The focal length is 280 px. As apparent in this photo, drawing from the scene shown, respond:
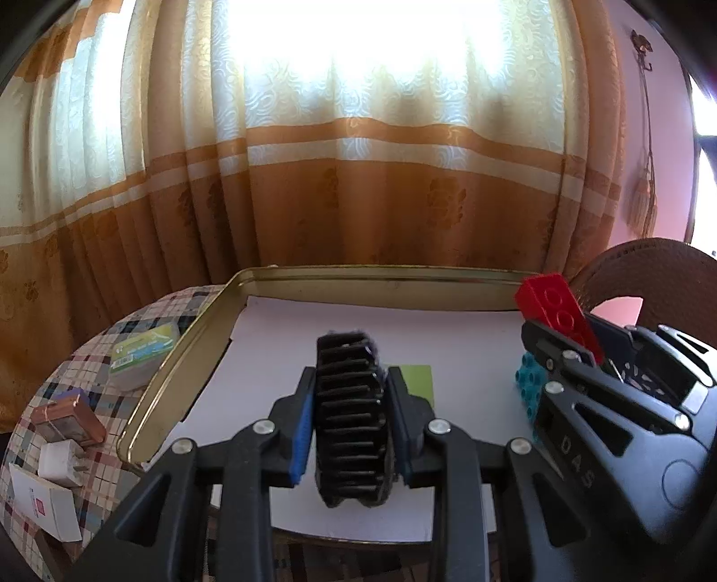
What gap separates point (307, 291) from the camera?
0.817 feet

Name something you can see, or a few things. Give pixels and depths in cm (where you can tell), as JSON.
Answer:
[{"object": "black toothed gear", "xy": [351, 417], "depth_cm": 9.7}, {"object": "green-topped box", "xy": [143, 350], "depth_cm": 19.0}, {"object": "brown box", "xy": [66, 419]}, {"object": "white charger", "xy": [60, 464]}, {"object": "checked cloth", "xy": [89, 390]}, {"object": "white-lined metal tray", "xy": [358, 276], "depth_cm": 23.7}]

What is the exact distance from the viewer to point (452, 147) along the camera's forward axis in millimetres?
310

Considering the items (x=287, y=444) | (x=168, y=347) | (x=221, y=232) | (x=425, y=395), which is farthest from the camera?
(x=221, y=232)

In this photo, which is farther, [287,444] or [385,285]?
[385,285]

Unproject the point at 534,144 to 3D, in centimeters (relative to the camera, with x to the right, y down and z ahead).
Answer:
(28.4, -25.0, 29.5)

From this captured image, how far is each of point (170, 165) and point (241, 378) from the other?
47.1 centimetres

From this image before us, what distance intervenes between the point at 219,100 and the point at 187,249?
0.313 meters

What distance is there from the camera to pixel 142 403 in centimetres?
12.0

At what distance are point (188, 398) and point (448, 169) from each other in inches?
15.64

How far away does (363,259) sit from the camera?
0.445 meters

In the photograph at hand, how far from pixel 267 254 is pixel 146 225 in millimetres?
349

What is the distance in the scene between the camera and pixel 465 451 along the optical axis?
6.4 centimetres

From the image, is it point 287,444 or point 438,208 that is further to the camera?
point 438,208

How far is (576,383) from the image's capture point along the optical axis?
7.3 centimetres

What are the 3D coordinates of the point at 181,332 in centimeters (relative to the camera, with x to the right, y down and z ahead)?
(-17.1, 2.6, 23.8)

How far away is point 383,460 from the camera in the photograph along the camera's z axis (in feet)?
0.298

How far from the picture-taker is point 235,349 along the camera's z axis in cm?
21.6
